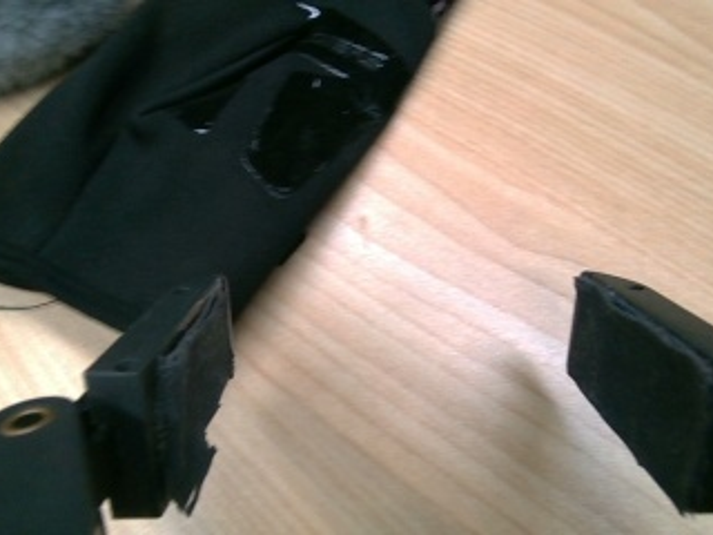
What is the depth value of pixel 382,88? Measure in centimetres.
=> 14.7 cm
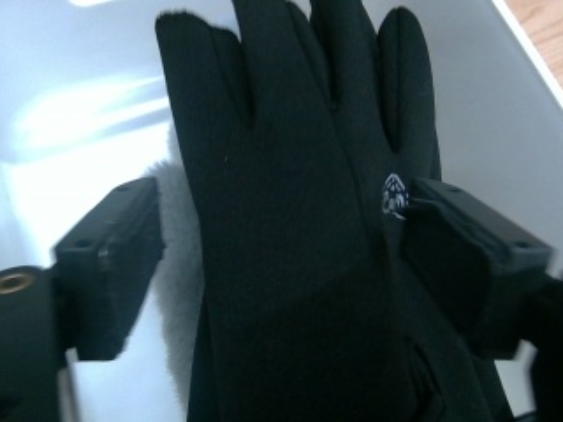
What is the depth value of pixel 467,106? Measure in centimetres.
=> 24.5 cm
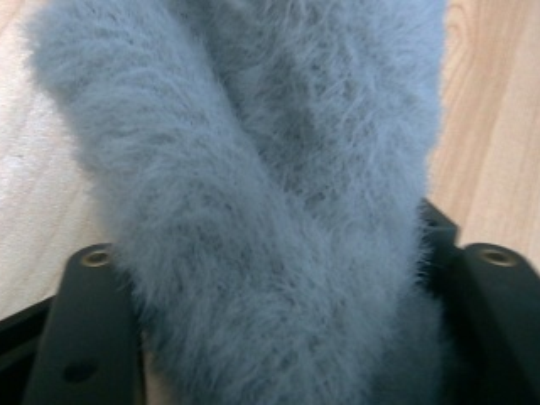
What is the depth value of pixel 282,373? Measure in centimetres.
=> 6.2 cm
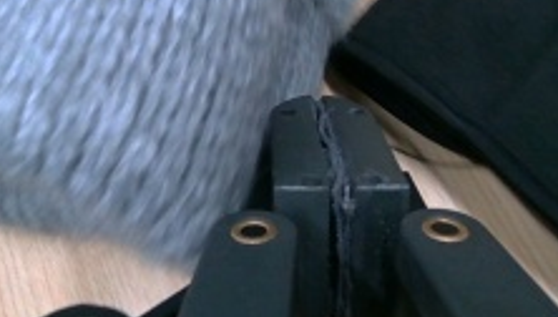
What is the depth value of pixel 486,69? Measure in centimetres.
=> 11.6 cm
